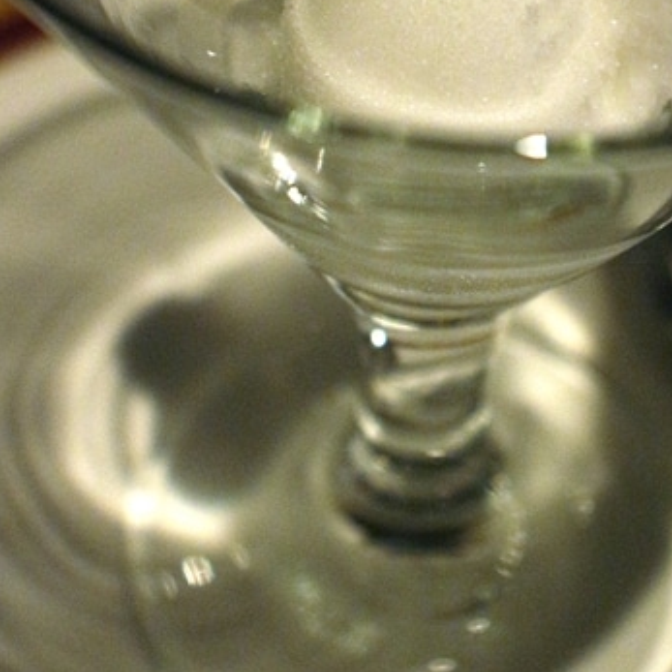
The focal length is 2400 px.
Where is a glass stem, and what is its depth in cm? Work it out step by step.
Pixel: (421, 428)
Edge pixels: (407, 541), (432, 324)
Apparent size = √((432 − 407)² + (541 − 324)²) = 218 px
True size ≈ 2.1 cm
Distance from the camera = focal length × true size / apparent size = 2400 × 2.1 / 218 = 23.1 cm
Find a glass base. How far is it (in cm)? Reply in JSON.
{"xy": [423, 609], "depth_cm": 22.3}
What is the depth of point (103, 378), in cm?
22.6
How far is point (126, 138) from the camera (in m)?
0.246
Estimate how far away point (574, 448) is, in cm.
23.5
